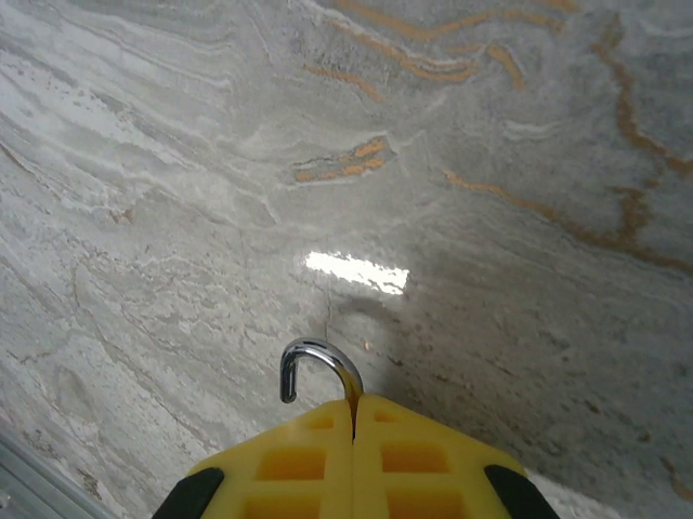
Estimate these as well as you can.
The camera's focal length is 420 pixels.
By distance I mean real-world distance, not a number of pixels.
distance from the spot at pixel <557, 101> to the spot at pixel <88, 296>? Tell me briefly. roughly 163 mm
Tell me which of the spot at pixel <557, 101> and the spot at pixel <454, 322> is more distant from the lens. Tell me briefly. The spot at pixel <454, 322> is the farther one.
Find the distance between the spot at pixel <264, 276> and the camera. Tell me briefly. It's about 109 mm away.
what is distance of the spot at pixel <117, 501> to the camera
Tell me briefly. The camera is 208 mm from the spot at pixel <117, 501>.
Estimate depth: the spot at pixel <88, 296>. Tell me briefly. Its depth is about 157 mm.
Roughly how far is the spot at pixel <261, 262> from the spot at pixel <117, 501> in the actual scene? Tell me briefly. Just about 181 mm.
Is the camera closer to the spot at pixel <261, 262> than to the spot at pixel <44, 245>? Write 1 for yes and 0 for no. 1
